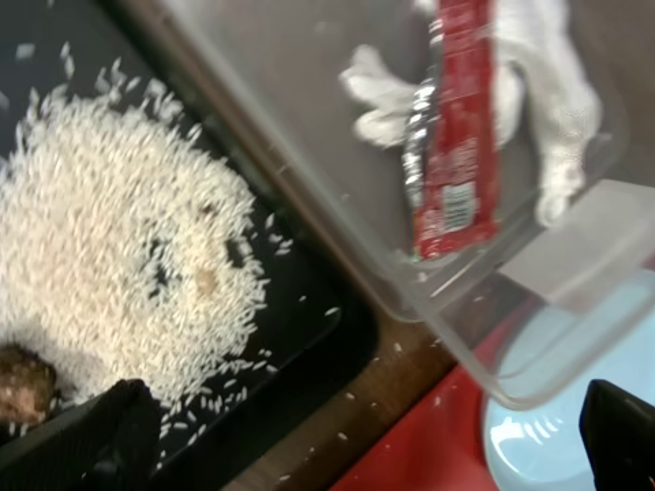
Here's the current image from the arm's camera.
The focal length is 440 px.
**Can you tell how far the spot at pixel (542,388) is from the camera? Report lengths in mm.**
166

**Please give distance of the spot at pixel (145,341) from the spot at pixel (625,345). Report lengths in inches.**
12.2

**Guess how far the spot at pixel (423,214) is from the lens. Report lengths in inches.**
9.2

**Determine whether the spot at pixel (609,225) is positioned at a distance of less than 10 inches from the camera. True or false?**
True

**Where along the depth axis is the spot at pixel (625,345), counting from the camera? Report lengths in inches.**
11.6

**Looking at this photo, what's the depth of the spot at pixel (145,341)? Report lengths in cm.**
23.1

